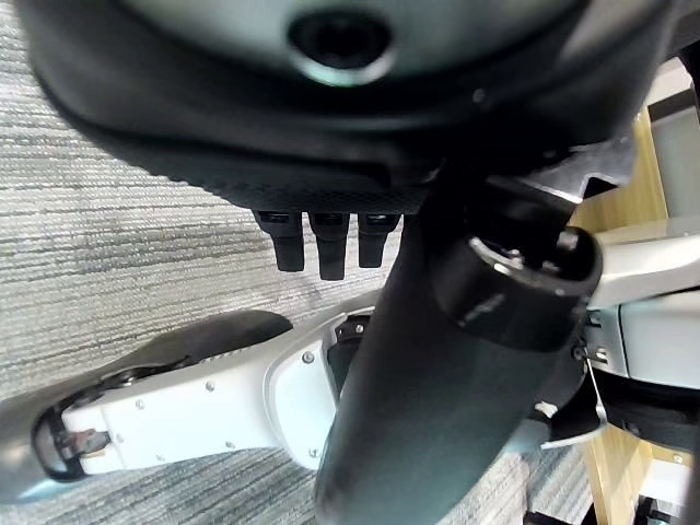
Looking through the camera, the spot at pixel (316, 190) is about 7.1 cm away.
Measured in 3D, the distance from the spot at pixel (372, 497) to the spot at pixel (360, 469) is 0.8 cm.
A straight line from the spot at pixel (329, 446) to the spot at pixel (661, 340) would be 13.5 cm long.
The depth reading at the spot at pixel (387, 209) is 8.4 cm.
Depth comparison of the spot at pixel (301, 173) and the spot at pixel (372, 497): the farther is the spot at pixel (372, 497).
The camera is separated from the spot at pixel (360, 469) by 8.2 cm.
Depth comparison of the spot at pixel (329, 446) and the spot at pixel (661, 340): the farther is the spot at pixel (661, 340).
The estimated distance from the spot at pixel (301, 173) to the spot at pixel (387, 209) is 2.9 cm.
